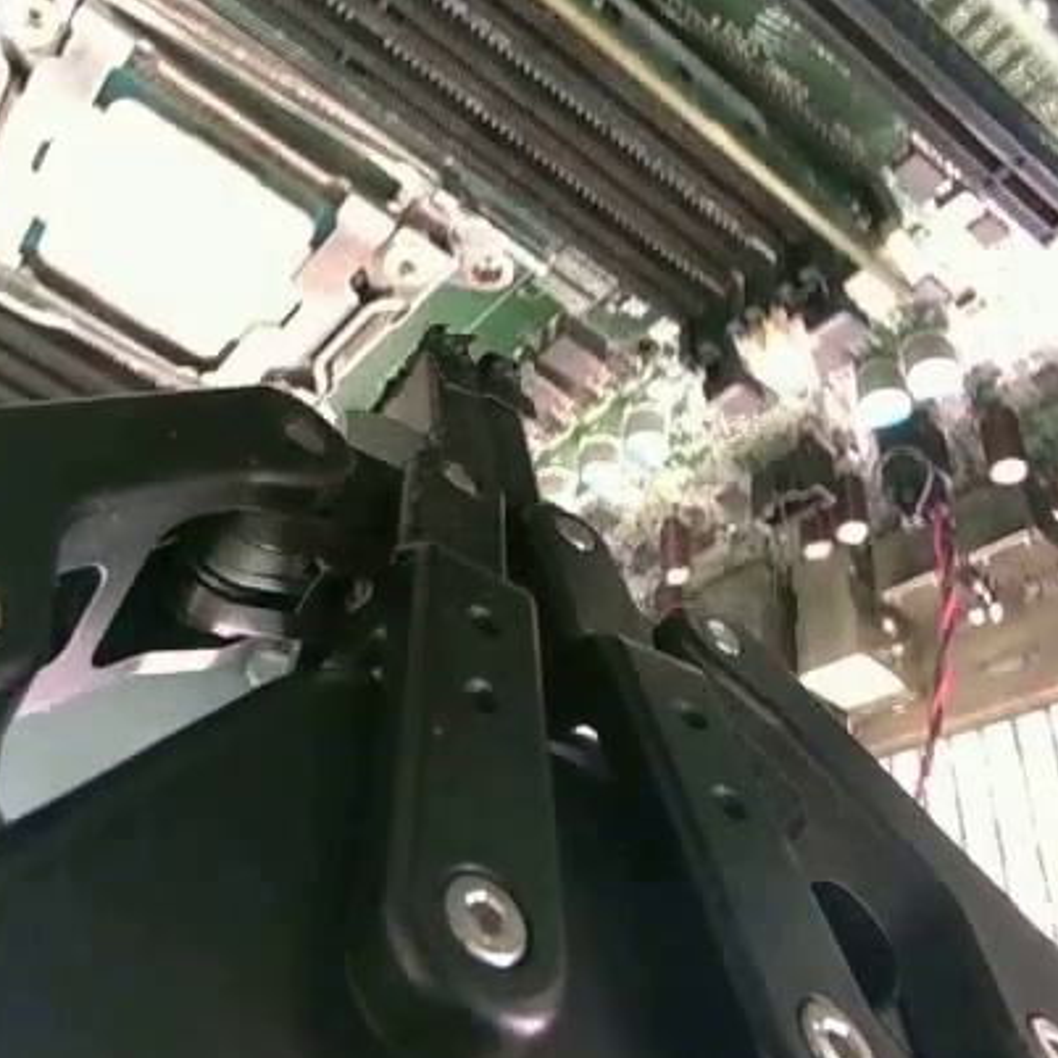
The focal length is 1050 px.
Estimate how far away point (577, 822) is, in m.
0.08
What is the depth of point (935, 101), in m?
0.14
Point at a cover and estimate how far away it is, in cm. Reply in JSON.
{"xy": [14, 59], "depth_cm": 16.3}
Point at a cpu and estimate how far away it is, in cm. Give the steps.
Pixel: (159, 230)
Endpoints: (69, 166), (285, 308)
Span in the image = sqrt((285 - 69)**2 + (308 - 166)**2) = 258 px
Actual span ~ 4.3 cm
Depth = focal length * actual span / span in the image = 1050 * 4.3 / 258 = 17.5 cm
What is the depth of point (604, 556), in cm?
12.2
